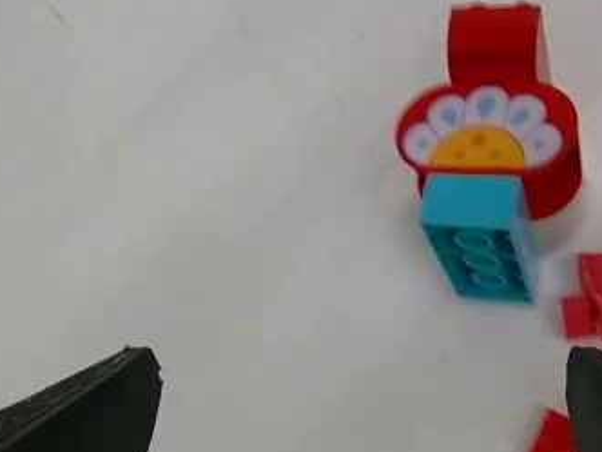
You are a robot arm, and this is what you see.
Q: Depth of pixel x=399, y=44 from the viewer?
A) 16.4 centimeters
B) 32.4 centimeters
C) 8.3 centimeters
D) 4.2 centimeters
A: B)
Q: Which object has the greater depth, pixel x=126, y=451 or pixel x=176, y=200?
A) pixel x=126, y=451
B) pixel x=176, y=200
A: B)
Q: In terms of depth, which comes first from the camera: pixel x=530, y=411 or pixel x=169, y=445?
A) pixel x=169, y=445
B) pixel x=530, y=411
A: B)
